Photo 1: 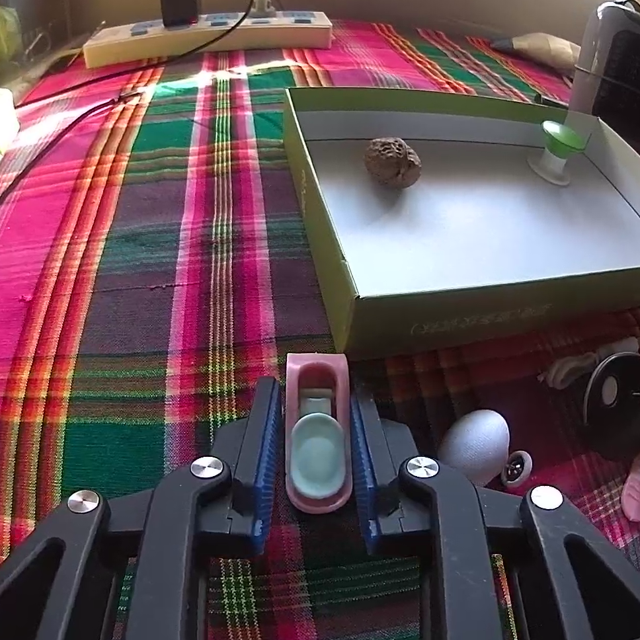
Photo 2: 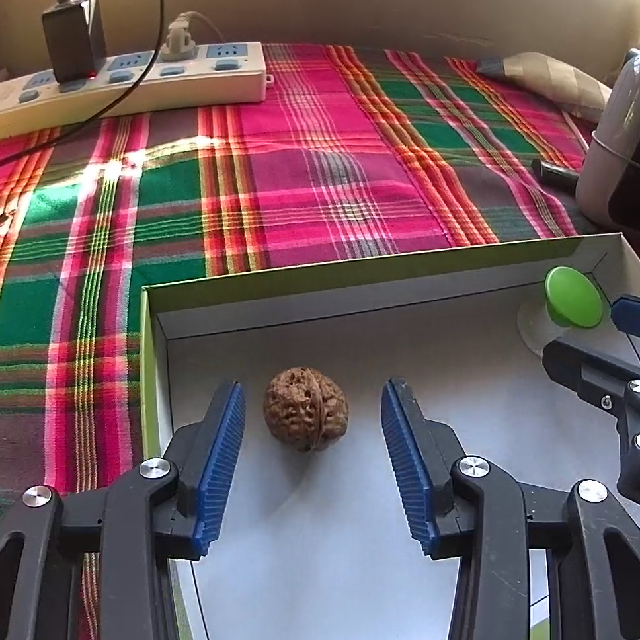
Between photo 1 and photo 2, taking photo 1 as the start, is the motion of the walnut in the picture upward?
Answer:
no
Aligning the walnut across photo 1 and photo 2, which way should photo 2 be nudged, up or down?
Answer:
up
